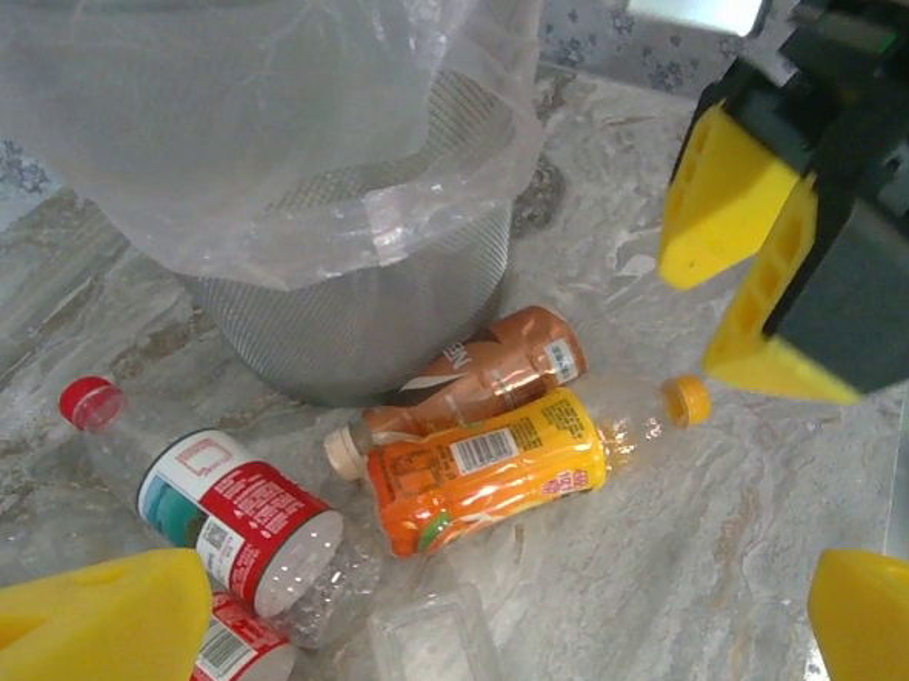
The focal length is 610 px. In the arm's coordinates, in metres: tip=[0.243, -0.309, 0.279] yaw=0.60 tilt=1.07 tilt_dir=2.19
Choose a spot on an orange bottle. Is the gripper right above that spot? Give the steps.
Orange bottle: pixel (492, 472)
Spot straight below the gripper: below the image
Gap right in the image ≈ -0.014 m
Gap up in the image ≈ 0.110 m
Image right, in the arm's axes = (cos(yaw), sin(yaw)) = (cos(0.60), sin(0.60)) = (0.825, 0.565)
Image up, in the arm's axes = (-sin(yaw), cos(yaw)) = (-0.565, 0.825)
Move = gap right × image right + gap up × image up = -0.014 × (0.825, 0.565) + 0.110 × (-0.565, 0.825) = (-0.074, 0.083) m
Goal = tip + move = (0.243, -0.309) + (-0.074, 0.083) = (0.169, -0.226) m
Distance to move = √((-0.074)² + 0.083²) = 0.111 m
Lined up (within 0.02 m)? 0.111 ≥ 0.02, so no
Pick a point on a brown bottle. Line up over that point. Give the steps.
Brown bottle: pixel (489, 372)
Spot straight below the gripper: below the image
Gap right in the image ≈ -0.017 m
Gap up in the image ≈ 0.174 m
Image right, in the arm's axes = (cos(yaw), sin(yaw)) = (cos(0.60), sin(0.60)) = (0.825, 0.565)
Image up, in the arm's axes = (-sin(yaw), cos(yaw)) = (-0.565, 0.825)
Move = gap right × image right + gap up × image up = -0.017 × (0.825, 0.565) + 0.174 × (-0.565, 0.825) = (-0.112, 0.134) m
Goal = tip + move = (0.243, -0.309) + (-0.112, 0.134) = (0.131, -0.175) m
Distance to move = √((-0.112)² + 0.134²) = 0.175 m
Lined up already (within 0.02 m)? 0.175 ≥ 0.02, so no
